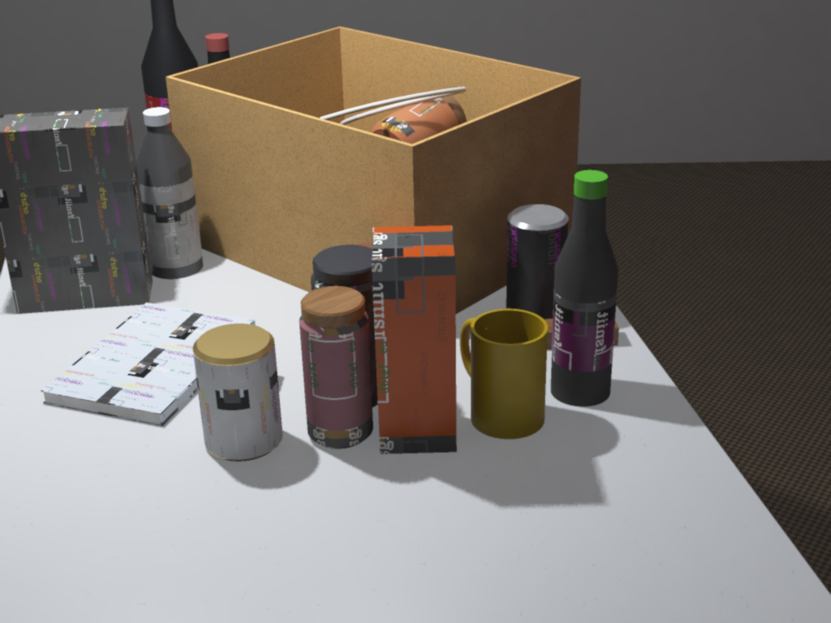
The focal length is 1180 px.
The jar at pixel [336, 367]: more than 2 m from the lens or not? No
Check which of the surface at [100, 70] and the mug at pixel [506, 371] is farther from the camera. The surface at [100, 70]
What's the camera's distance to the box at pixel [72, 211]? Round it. Roughly 1.3 m
